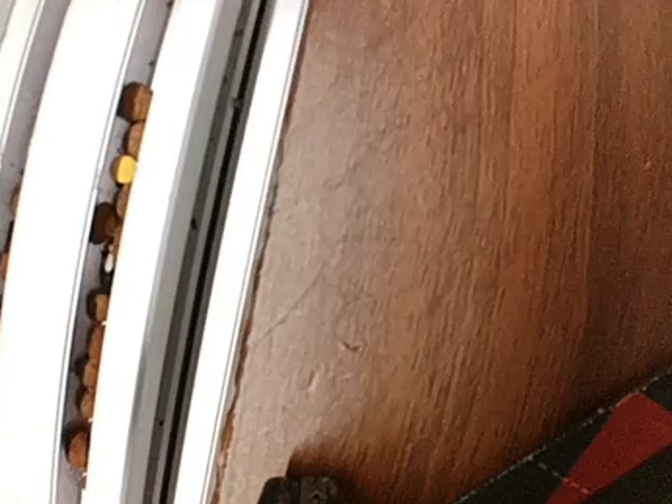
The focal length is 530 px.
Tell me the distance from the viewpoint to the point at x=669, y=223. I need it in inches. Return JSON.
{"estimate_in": 3.5}
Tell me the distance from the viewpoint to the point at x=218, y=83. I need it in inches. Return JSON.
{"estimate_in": 3.9}
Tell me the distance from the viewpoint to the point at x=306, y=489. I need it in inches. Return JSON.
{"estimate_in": 3.5}
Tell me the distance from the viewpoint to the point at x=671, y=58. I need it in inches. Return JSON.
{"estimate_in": 3.4}
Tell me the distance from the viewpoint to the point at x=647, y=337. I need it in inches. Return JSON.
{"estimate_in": 3.5}
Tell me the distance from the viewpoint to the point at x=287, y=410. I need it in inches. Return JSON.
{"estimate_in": 3.8}
